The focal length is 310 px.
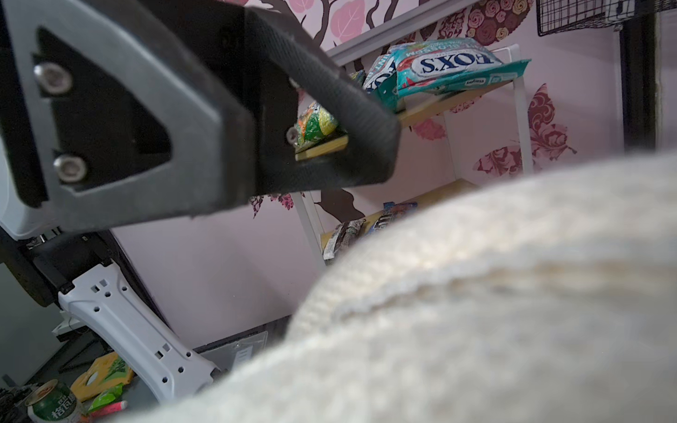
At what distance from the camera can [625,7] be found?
0.424 meters

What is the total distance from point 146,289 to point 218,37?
2.361 ft

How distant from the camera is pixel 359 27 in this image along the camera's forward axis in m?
0.543

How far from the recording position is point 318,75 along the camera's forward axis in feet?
0.310

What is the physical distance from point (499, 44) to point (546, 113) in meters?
0.152

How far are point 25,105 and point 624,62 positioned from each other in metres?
0.791

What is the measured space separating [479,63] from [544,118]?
13.64 inches

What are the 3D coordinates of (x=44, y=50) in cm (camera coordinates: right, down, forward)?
(-6.9, -3.5, 6.9)

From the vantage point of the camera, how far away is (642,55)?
1.856 feet

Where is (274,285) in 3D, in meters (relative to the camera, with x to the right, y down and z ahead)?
(-0.145, 0.154, 0.682)

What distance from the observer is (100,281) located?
1.133 feet

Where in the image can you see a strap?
(459,340)

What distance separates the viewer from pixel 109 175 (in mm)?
84

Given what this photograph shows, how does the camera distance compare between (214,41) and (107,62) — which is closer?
(107,62)

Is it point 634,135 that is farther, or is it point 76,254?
point 634,135

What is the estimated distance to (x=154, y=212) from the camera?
0.214 feet

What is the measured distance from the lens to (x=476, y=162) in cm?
63.0

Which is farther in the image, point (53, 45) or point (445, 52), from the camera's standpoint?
point (445, 52)
